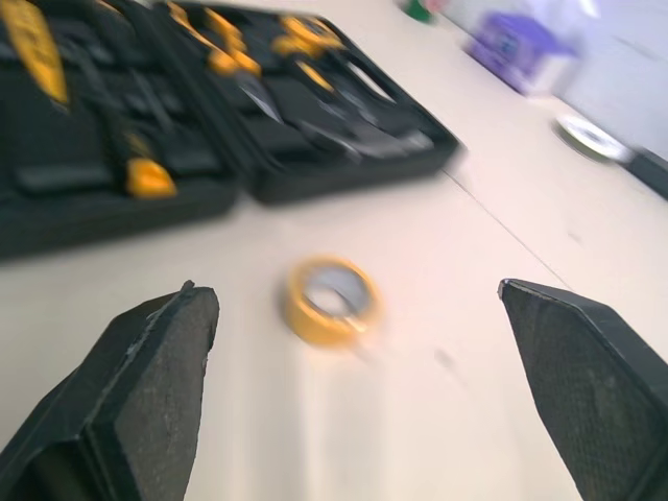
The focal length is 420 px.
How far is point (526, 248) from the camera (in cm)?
32.7
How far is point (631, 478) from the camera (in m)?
0.06
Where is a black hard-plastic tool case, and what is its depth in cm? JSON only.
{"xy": [221, 148], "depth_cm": 24.3}
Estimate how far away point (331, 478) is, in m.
0.16
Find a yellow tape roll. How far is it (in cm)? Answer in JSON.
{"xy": [326, 323], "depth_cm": 19.7}
